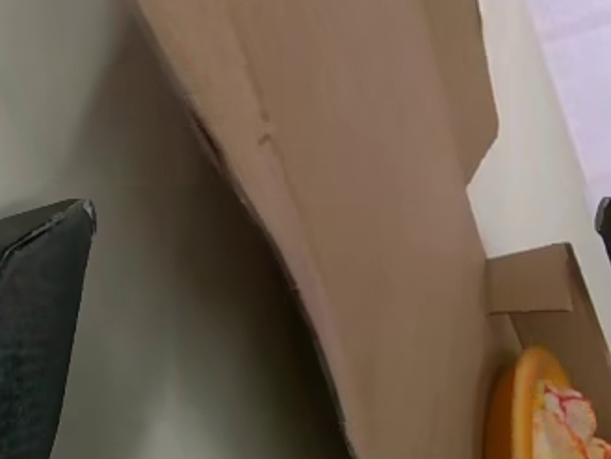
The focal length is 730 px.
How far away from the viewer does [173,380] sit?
11.5 cm

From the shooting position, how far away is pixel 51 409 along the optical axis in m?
0.082

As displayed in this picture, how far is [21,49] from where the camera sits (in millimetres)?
102

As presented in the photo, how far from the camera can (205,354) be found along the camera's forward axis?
0.123 meters

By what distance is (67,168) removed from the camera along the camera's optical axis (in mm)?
105

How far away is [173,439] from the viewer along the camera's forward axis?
0.114m

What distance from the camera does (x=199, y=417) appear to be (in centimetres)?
12.0

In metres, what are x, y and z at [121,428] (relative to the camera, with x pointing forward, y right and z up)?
(0.105, -0.026, -0.028)

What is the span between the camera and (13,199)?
98 millimetres

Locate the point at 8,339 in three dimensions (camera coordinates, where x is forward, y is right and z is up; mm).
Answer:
(71, -29, -10)

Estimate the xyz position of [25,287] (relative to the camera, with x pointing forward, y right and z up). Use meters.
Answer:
(0.075, -0.029, -0.006)

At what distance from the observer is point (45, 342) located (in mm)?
81
